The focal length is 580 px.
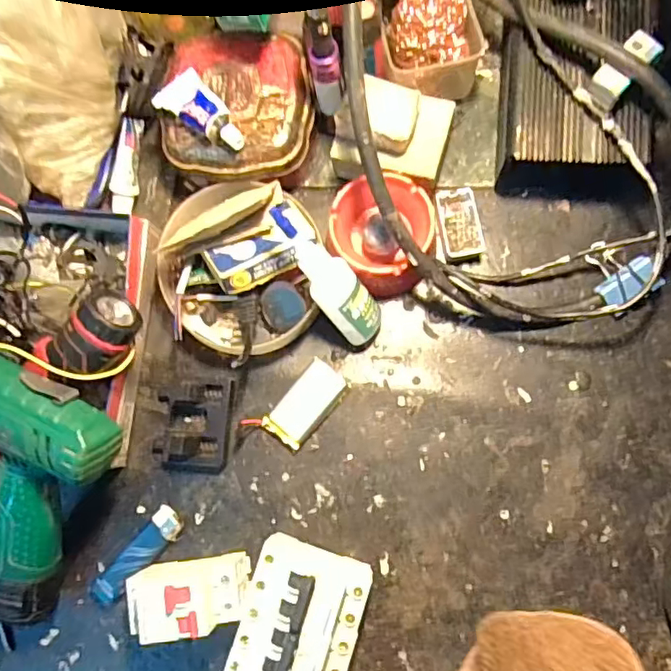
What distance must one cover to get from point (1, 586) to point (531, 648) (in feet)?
1.169

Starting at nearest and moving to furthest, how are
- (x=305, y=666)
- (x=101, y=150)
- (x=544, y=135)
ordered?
(x=305, y=666), (x=544, y=135), (x=101, y=150)

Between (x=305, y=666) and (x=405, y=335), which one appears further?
(x=405, y=335)

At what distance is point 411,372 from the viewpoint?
456 mm

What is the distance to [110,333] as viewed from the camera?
384 millimetres

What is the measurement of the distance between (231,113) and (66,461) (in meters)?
0.272

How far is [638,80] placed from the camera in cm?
39.0

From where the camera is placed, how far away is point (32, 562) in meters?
0.393

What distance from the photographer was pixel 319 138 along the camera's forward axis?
49.0 centimetres

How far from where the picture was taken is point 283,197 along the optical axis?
45.3cm

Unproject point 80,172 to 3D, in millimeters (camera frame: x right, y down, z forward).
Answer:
(-202, -129, 459)

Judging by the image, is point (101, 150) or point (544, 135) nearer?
point (544, 135)

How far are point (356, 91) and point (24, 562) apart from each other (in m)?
0.382

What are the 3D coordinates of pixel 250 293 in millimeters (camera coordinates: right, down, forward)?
(-65, -32, 446)

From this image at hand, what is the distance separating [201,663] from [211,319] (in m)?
0.260

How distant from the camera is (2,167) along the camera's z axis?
0.405 metres

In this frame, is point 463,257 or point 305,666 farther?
point 463,257

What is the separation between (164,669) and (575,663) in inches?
13.07

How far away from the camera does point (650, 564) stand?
1.374 feet

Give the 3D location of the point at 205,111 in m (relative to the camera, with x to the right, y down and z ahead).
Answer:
(-0.095, -0.164, 0.425)

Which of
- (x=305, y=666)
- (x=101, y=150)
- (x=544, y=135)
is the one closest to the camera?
(x=305, y=666)

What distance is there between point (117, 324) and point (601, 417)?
35.6cm

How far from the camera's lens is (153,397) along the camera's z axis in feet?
1.526
